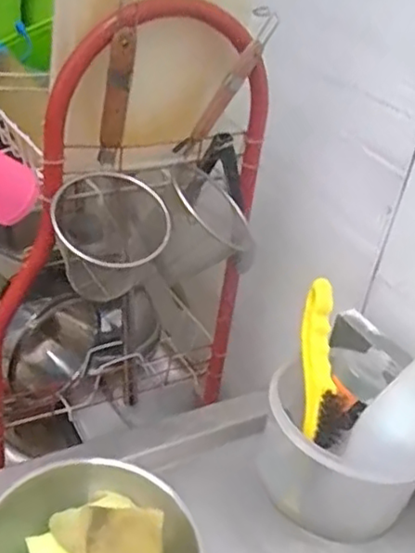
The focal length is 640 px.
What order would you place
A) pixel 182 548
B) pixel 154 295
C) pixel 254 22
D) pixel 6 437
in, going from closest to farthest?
pixel 182 548 → pixel 254 22 → pixel 6 437 → pixel 154 295

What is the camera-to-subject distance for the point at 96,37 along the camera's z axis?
0.664m

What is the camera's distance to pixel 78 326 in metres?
1.000

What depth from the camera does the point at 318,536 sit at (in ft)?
2.269

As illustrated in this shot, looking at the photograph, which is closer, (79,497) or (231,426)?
(79,497)

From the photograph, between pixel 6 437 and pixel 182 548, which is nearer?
pixel 182 548

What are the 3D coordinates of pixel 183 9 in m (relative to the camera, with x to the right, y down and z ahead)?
(-0.026, -0.282, 0.672)

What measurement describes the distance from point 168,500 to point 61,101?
1.389ft

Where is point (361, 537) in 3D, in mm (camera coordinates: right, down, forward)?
(161, 275, 697)

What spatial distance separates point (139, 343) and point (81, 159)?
1.432ft

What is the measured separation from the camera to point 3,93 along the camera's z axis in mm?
864

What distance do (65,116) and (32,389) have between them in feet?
1.551

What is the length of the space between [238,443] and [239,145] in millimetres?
384

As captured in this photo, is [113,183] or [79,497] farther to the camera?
[113,183]

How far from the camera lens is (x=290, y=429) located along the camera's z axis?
2.206 feet

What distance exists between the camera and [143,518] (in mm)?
574

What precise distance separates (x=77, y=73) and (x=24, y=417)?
55.0 cm

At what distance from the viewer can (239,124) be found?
2.747ft

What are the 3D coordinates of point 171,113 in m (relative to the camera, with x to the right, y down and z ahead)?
(-0.044, -0.196, 0.769)

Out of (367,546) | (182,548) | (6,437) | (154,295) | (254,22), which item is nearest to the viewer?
(182,548)

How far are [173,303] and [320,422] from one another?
0.497m

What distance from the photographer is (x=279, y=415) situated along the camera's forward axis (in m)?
0.673

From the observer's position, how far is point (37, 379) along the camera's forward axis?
3.295 ft
